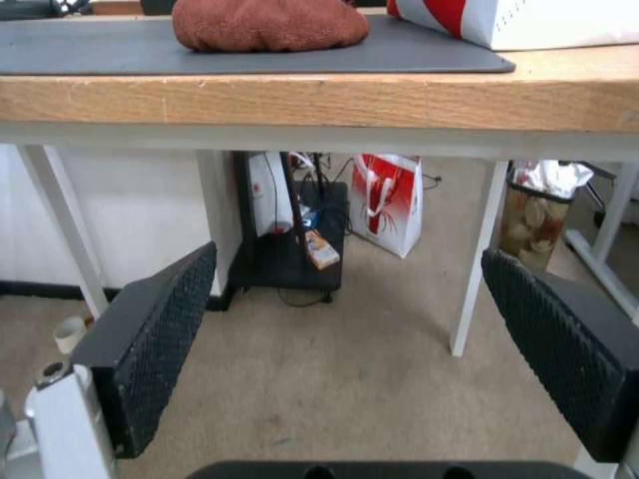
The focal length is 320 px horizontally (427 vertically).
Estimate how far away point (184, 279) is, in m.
0.10
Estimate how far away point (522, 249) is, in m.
1.26
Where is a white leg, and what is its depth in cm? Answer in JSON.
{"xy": [496, 178], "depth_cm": 78.7}
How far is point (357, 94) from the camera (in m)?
0.19
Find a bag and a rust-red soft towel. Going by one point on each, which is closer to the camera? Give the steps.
Bag: pixel (387, 193), depth ~ 129.2 cm
Rust-red soft towel: pixel (207, 25), depth ~ 24.7 cm
Depths: 24.7 < 129.2
Answer: rust-red soft towel
